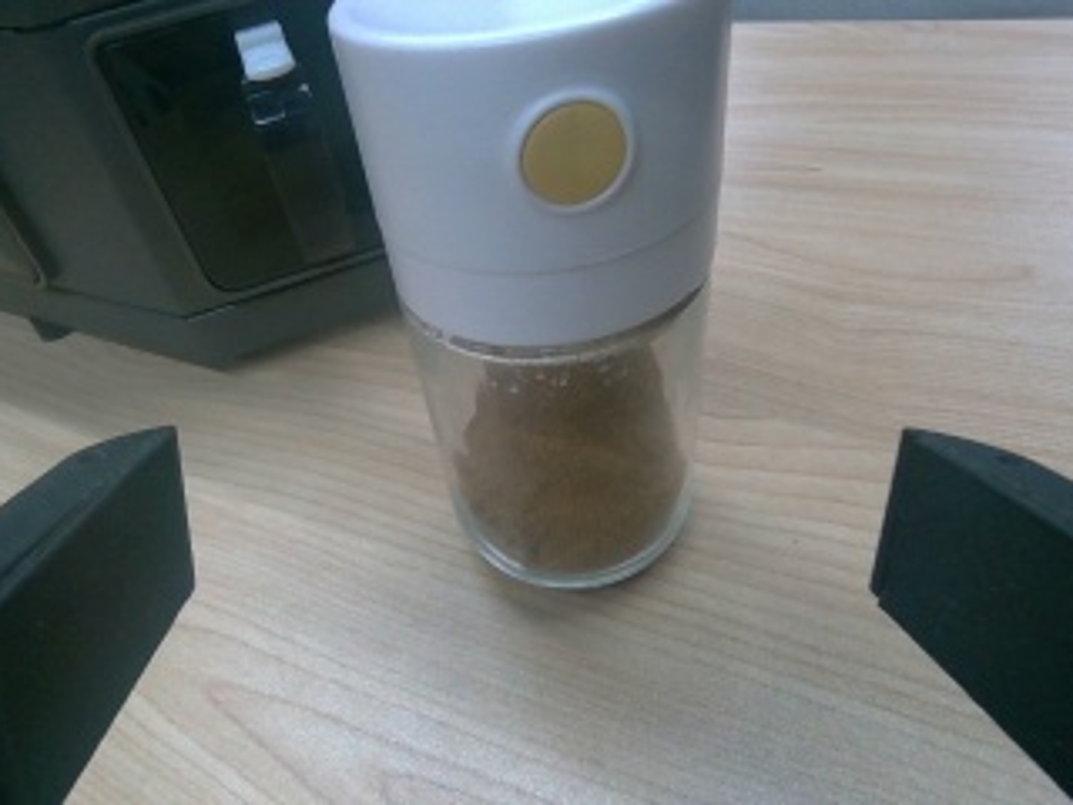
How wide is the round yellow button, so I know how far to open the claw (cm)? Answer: 1.4
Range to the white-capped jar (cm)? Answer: 9.0
